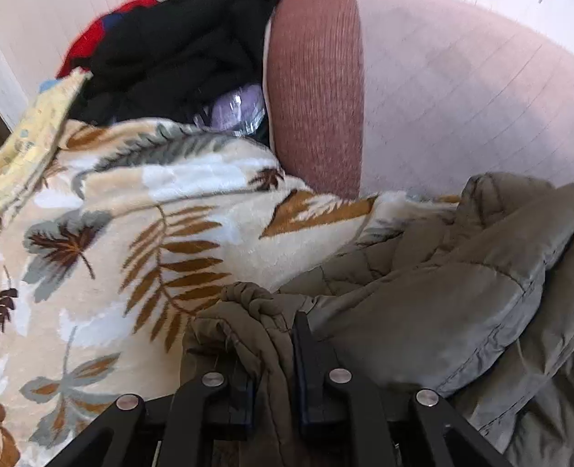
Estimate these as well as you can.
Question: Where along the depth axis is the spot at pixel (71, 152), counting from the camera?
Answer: Close to 31.8 centimeters.

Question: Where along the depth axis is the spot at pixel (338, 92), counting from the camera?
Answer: Close to 24.6 centimeters.

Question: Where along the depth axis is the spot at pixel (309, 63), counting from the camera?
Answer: Close to 24.6 centimeters.

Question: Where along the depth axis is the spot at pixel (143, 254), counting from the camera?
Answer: Close to 24.5 centimeters.

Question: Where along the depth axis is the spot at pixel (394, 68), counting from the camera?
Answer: Close to 22.2 centimeters.

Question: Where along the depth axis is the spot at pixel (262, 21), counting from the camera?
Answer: Close to 27.7 centimeters.

